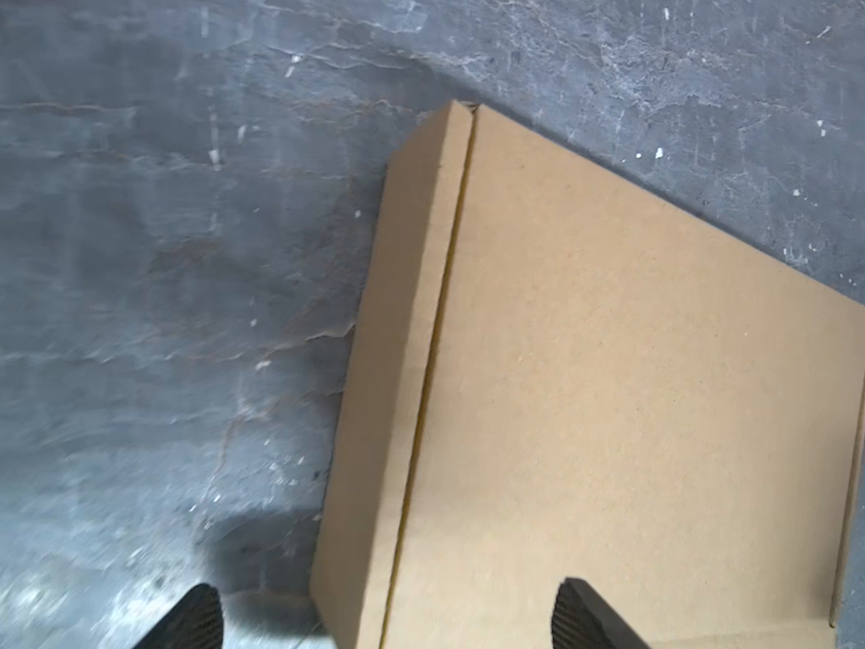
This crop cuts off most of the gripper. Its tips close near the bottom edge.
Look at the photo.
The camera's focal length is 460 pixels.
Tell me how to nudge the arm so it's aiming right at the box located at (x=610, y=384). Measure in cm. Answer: right: 8.1 centimetres / up: 0.3 centimetres
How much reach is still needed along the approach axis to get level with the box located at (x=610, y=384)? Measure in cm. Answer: 8.2 centimetres
